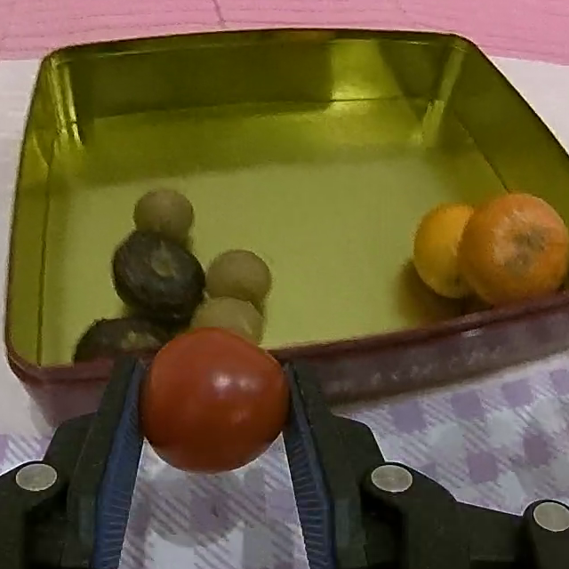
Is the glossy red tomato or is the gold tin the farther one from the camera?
gold tin
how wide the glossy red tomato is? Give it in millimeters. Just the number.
30
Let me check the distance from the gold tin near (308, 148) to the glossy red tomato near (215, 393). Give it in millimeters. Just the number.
202
